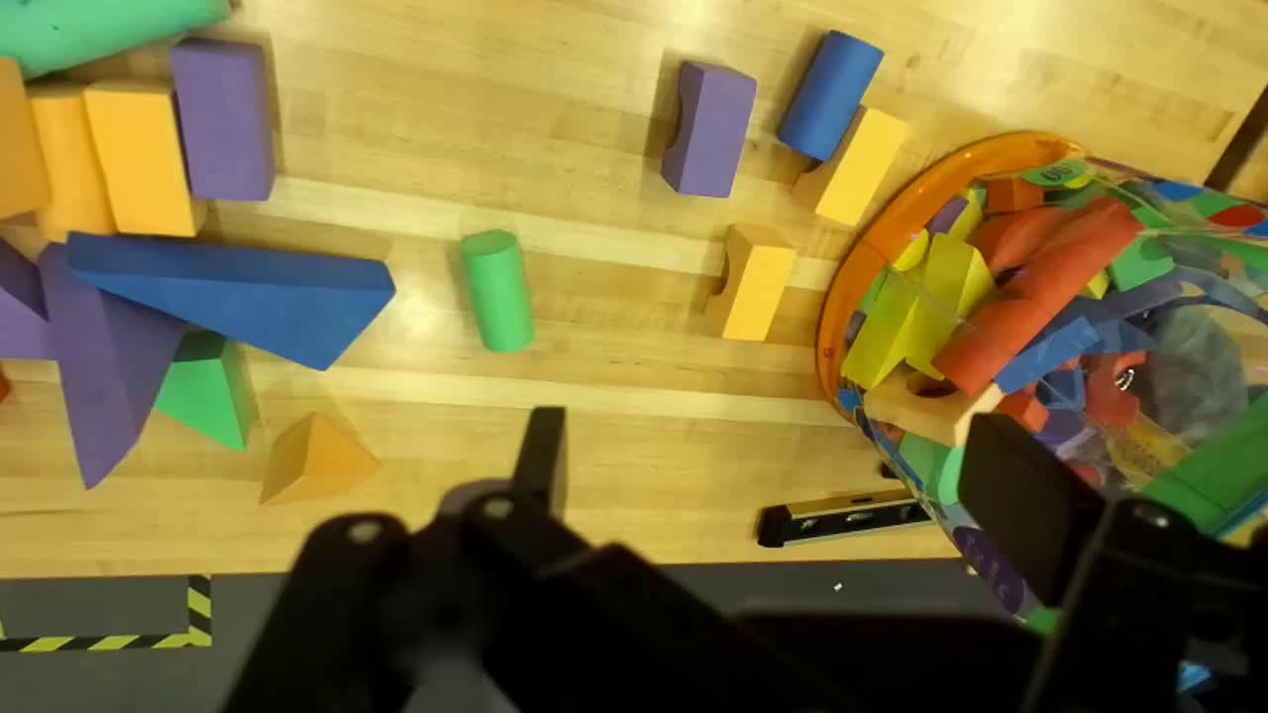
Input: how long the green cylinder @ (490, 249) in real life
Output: 0.081 metres
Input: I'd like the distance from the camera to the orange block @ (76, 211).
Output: 0.377 metres
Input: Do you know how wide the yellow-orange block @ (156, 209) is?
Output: 0.039 metres
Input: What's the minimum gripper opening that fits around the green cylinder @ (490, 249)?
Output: 0.036 metres
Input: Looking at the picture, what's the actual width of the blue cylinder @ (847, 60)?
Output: 0.040 metres
